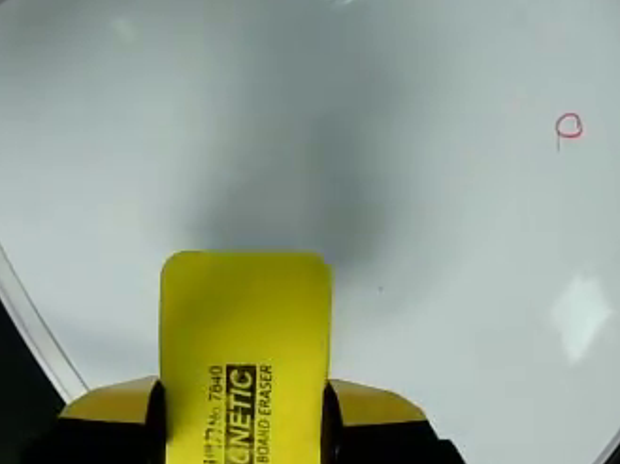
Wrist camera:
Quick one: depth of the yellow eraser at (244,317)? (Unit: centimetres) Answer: 9.9 centimeters
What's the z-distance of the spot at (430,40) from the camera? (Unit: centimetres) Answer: 22.4 centimeters
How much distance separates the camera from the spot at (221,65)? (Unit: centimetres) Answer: 20.0 centimeters
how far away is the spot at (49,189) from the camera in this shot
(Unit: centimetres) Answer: 18.0 centimeters
